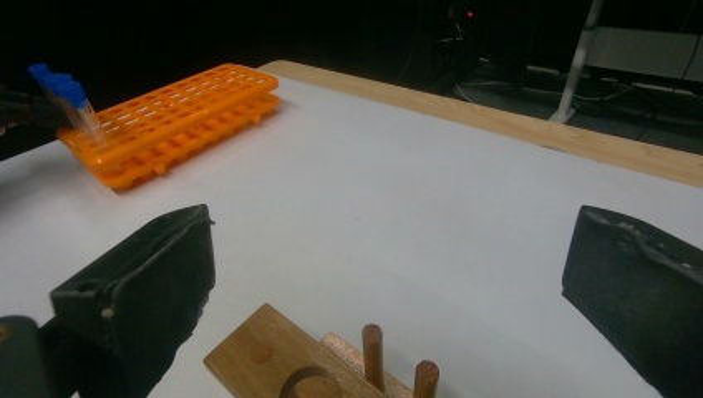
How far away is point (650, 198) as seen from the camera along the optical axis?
31.5 centimetres

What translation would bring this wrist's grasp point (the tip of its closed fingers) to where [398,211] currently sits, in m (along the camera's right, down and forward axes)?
(0.035, 0.005, 0.217)

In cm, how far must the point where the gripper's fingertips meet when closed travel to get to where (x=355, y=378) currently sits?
6.8

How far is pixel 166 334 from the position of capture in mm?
68

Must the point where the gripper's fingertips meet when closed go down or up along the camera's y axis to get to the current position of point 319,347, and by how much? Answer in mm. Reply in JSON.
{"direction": "down", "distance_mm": 55}

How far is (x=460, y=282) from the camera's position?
0.265 m

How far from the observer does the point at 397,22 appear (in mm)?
1494

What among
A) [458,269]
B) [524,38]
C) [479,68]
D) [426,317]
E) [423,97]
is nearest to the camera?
[426,317]

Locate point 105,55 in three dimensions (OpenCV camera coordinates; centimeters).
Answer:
(-62.3, -36.3, 90.7)

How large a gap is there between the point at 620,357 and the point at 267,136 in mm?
397

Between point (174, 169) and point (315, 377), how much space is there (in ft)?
1.132

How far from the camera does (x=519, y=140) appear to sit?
435 mm

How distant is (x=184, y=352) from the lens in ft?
0.789

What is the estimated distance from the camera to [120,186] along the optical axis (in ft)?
1.245

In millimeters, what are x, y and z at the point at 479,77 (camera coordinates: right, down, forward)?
(730, -687, 2030)

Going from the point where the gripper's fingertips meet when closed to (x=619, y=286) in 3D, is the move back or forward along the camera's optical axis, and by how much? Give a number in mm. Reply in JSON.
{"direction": "back", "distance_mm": 41}

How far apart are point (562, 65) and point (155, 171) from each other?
203.8cm

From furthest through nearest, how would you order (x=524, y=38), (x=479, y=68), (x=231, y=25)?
(x=479, y=68), (x=524, y=38), (x=231, y=25)

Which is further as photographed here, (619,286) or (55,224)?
(55,224)

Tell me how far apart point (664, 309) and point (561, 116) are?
1.771 meters

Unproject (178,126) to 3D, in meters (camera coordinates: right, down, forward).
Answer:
(-0.191, -0.079, 0.398)

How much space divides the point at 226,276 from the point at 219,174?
5.84 inches

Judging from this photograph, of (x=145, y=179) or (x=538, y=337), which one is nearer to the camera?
(x=538, y=337)

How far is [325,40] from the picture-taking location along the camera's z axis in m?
1.652

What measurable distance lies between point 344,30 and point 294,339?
65.15 inches

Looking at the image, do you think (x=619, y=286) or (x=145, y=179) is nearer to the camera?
(x=619, y=286)

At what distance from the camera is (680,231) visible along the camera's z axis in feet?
0.929
